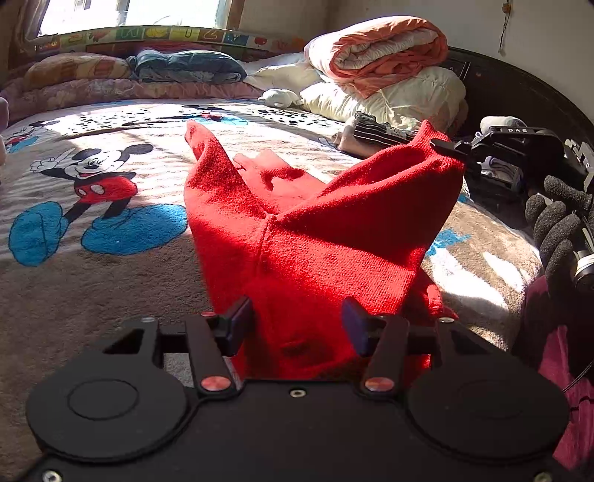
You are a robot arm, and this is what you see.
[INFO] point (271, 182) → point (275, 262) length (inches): 8.0
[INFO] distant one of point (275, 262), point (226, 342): point (275, 262)
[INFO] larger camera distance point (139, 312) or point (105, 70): point (105, 70)
